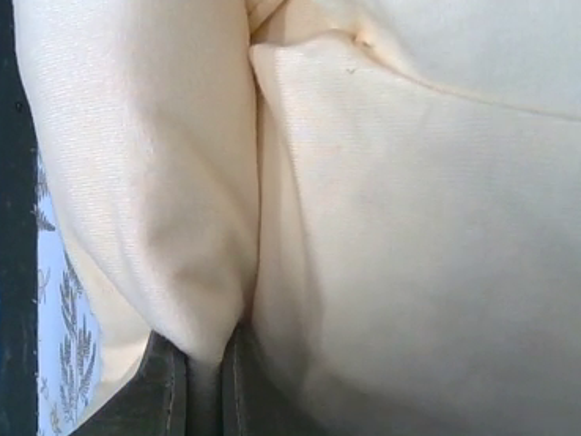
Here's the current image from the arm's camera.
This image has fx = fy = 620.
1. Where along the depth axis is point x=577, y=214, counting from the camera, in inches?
about 3.6 in
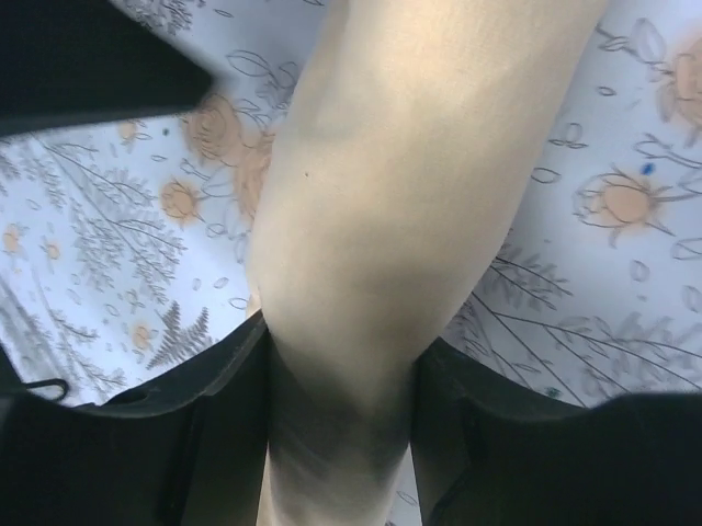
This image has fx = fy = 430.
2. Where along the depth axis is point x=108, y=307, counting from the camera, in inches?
about 9.3 in
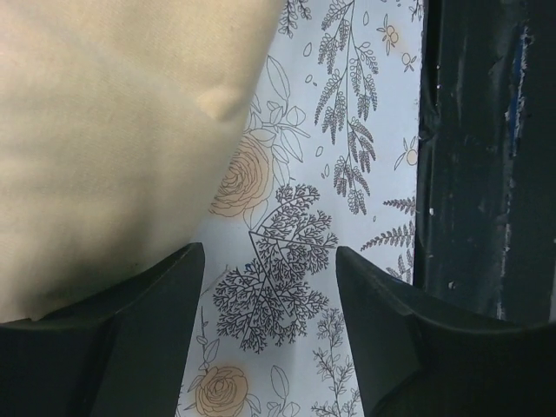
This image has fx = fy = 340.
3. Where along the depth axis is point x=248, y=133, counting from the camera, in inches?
about 6.1 in
